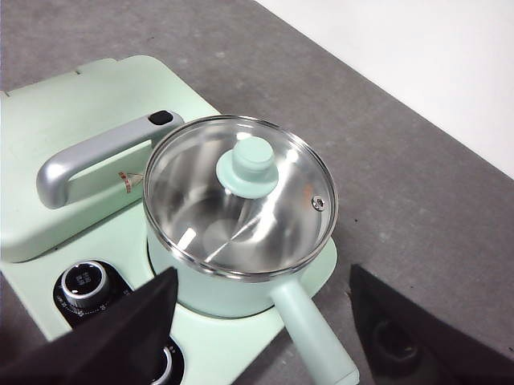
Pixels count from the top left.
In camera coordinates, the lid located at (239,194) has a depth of 26.6 centimetres.
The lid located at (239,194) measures 15.4 centimetres across.
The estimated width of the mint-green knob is 4.4 centimetres.
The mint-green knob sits 25.9 centimetres from the camera.
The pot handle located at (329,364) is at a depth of 24.5 centimetres.
